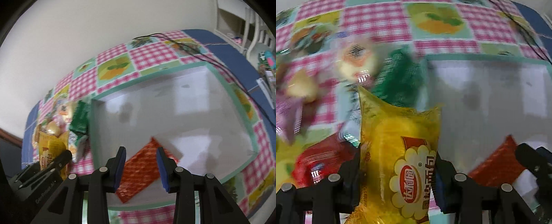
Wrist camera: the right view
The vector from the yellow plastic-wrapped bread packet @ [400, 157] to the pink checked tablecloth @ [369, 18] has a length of 276 mm.
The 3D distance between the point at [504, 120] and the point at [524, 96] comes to 74 mm.
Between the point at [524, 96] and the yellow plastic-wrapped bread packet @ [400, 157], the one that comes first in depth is the yellow plastic-wrapped bread packet @ [400, 157].
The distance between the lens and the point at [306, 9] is 259 mm.
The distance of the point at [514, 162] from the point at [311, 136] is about 269 mm.
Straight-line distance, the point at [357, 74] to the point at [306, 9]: 276 mm.
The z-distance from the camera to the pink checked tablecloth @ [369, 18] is 257 mm.
